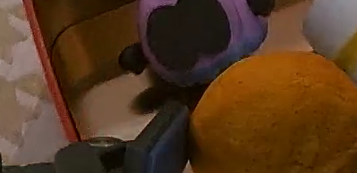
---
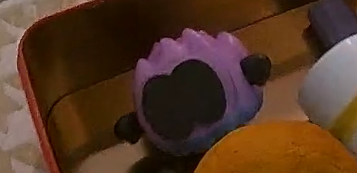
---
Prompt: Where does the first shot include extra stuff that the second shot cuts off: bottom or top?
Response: bottom

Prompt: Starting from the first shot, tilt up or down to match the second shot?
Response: up

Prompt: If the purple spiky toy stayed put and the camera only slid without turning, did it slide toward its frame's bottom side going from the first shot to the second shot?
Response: no

